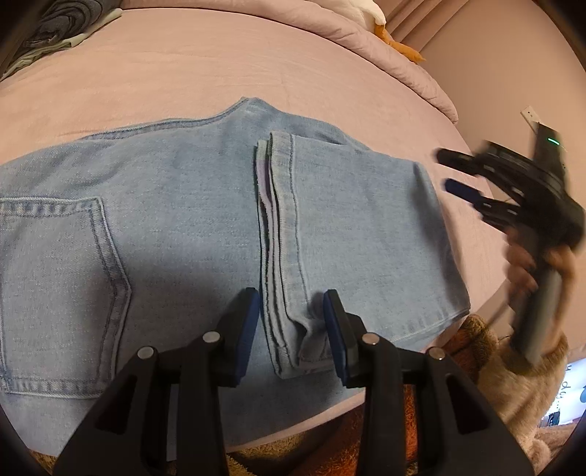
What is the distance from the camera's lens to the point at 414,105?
1.530 feet

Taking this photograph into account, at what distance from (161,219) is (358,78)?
0.437 meters

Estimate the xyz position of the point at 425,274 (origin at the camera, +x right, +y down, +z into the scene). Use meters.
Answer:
(0.118, 0.032, 0.175)

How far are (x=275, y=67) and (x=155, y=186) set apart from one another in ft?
0.775

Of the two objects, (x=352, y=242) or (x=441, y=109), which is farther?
(x=441, y=109)

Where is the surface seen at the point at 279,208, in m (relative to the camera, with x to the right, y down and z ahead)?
(-0.008, -0.018, 0.128)

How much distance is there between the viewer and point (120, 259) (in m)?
0.086

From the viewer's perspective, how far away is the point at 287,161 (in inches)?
5.49

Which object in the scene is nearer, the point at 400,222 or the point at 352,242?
the point at 352,242

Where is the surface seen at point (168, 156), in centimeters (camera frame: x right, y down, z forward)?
(-7.5, -4.9, 11.2)

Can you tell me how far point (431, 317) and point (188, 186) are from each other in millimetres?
205

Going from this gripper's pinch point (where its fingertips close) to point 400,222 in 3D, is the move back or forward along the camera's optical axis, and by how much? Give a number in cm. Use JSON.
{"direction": "forward", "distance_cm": 4.9}

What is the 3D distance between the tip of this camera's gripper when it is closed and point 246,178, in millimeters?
78

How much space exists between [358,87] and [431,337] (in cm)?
38.8

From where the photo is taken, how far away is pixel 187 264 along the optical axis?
103 mm

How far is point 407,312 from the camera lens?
0.148 m

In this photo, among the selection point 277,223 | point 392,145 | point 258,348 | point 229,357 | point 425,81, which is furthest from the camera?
point 425,81

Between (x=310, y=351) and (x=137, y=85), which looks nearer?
(x=310, y=351)

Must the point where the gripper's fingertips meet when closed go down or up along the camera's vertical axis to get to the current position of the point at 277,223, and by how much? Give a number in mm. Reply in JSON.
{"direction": "up", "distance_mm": 44}

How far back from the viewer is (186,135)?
4.79 inches

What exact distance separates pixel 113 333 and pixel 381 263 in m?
0.173

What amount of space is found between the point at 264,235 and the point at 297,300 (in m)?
0.040

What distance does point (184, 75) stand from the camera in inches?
6.27

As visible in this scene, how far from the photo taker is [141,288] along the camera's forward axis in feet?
0.292

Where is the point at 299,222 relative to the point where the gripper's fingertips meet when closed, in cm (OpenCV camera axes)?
(0.3, -4.4, 0.1)

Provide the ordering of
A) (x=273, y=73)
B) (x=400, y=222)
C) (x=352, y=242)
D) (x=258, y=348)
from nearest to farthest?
(x=258, y=348) → (x=352, y=242) → (x=400, y=222) → (x=273, y=73)

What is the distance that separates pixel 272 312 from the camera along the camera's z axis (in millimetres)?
110
